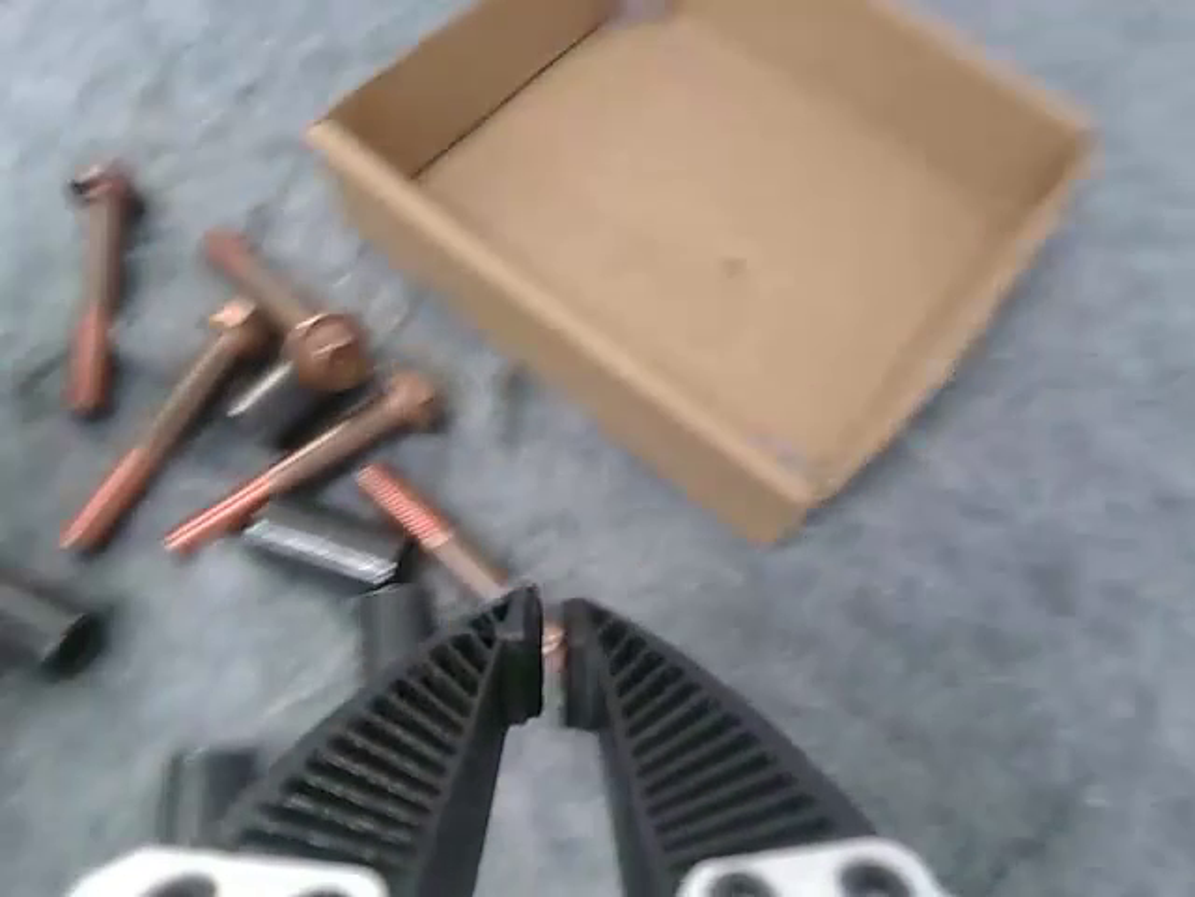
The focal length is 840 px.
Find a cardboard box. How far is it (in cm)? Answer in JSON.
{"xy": [744, 219], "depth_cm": 26.4}
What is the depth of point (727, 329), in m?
0.250
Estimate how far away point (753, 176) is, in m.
0.269
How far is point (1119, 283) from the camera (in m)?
0.259
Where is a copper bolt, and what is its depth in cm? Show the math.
Position in the image: (243, 335)
Endpoints: (62, 544), (257, 310)
Span in the image = √((257 − 62)² + (544 − 310)²) = 305 px
True span ≈ 7.7 cm
Distance from the camera = focal length × true span ÷ span in the image = 840 × 7.7 ÷ 305 = 21.2 cm
